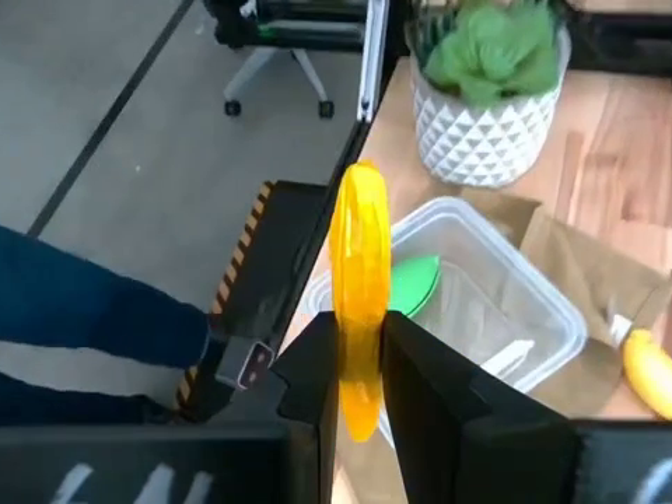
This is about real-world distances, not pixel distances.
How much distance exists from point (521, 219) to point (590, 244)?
2.48 inches

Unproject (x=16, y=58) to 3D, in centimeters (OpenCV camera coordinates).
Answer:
(-181.3, -109.9, 249.8)

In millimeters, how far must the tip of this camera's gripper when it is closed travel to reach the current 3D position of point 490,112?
312

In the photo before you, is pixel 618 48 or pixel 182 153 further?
pixel 182 153

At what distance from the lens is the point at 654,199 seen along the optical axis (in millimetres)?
429

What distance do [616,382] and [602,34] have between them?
1.181ft

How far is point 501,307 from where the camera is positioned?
0.411m

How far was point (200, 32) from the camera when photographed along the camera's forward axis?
2.192m

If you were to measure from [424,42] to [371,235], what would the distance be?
335 mm

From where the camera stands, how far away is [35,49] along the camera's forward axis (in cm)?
248.9

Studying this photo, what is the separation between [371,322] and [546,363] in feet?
0.932

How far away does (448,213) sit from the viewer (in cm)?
40.7

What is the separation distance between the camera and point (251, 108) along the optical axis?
187.4 centimetres

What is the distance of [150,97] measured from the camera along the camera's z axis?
6.780ft

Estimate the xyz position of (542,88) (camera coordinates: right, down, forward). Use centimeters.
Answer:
(16.0, -12.6, 35.5)

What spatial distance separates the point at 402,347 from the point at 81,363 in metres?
1.705

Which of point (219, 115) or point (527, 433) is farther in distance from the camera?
point (219, 115)

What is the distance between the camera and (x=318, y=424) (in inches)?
2.37

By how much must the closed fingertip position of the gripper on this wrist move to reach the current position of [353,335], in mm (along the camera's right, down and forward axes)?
(-3, 0, -8)

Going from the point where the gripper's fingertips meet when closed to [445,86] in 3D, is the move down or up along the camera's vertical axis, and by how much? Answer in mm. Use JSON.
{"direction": "up", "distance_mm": 156}

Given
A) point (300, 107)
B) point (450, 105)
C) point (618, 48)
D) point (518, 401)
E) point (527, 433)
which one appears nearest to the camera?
point (527, 433)

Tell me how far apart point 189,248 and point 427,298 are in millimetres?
1367

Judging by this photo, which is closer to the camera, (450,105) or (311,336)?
(311,336)

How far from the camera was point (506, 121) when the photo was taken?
0.371 metres

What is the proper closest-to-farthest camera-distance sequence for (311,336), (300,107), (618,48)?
(311,336)
(618,48)
(300,107)

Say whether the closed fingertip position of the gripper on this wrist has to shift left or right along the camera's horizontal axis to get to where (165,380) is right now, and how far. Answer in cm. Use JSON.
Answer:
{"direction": "left", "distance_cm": 53.9}

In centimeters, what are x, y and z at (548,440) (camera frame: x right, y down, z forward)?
(1.9, 1.7, 4.1)
